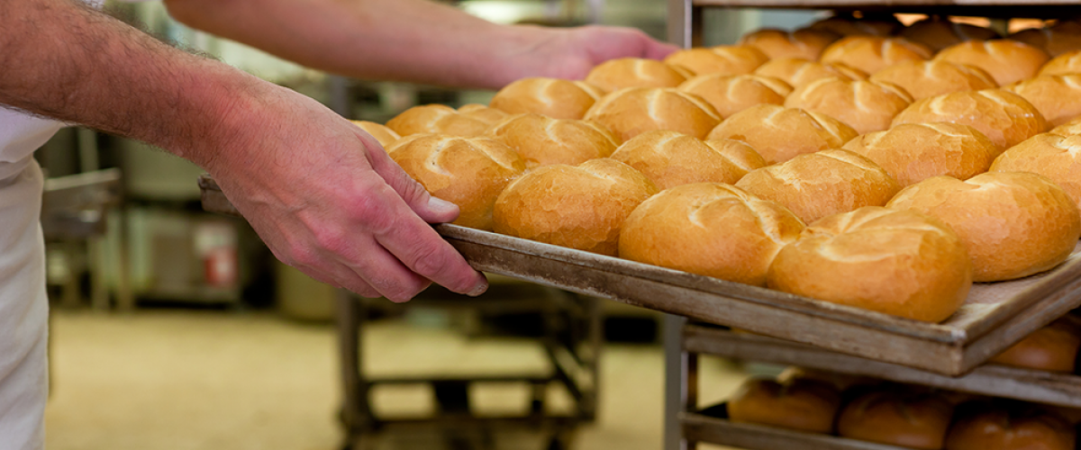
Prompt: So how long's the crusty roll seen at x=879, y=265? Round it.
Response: 0.10 meters.

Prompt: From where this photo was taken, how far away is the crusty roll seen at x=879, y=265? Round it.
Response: 0.61 meters.

